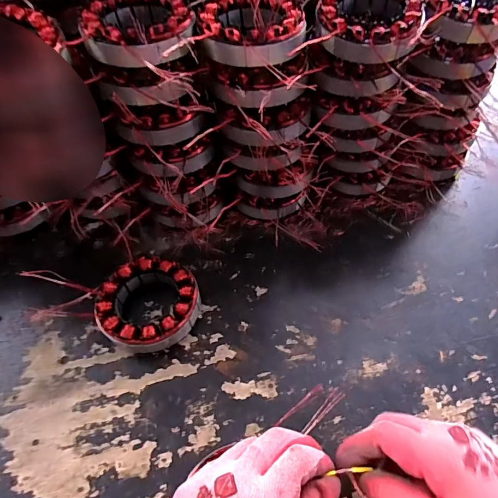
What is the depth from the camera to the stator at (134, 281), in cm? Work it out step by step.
Opposite edges: (94, 303), (201, 303)
Real size across the line of sight ≈ 9.8 cm
Apparent size = 201 - 94 = 107 px
Focal length ≈ 390 px
Distance = focal length * real size / apparent size = 390 * 9.8 / 107 = 35.7 cm
